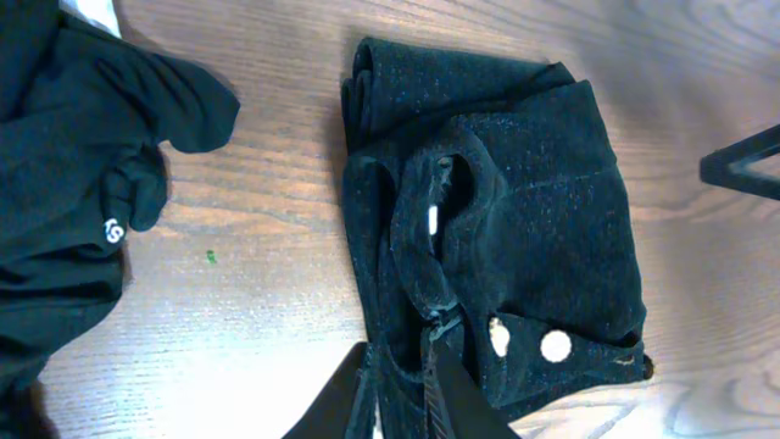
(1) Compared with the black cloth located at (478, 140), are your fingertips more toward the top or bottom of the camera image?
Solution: bottom
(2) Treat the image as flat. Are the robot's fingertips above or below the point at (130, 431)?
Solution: above
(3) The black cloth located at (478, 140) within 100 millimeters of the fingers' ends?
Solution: nope
